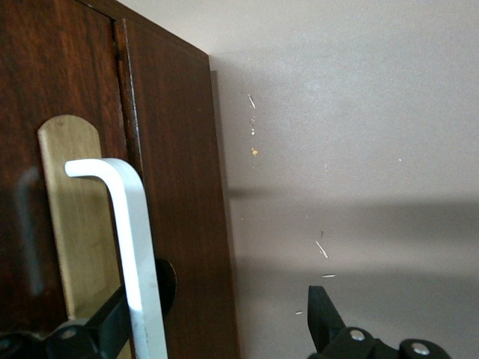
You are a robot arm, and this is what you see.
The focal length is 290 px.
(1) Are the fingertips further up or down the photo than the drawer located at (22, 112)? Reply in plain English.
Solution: The fingertips are further down in the photo.
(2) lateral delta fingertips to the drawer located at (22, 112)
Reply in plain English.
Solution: The lateral offset of the drawer located at (22, 112) from the gripper fingertips is 0.076 m to the left.
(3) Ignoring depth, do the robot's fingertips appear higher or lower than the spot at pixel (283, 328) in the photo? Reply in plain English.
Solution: The robot's fingertips are higher in the photo.
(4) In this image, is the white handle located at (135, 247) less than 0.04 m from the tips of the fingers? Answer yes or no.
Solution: no
